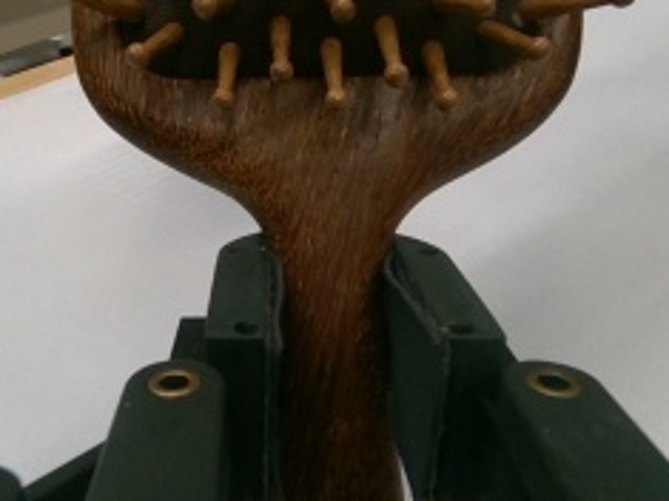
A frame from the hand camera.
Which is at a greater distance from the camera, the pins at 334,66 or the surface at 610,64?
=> The surface at 610,64 lies farther out.
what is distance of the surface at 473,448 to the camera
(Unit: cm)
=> Depth: 7.2 cm.
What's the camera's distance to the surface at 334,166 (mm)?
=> The camera is 82 mm from the surface at 334,166.
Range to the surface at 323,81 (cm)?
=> 8.2 cm from the camera.
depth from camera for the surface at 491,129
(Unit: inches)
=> The depth is 3.4 in.
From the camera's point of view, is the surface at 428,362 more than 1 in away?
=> Yes
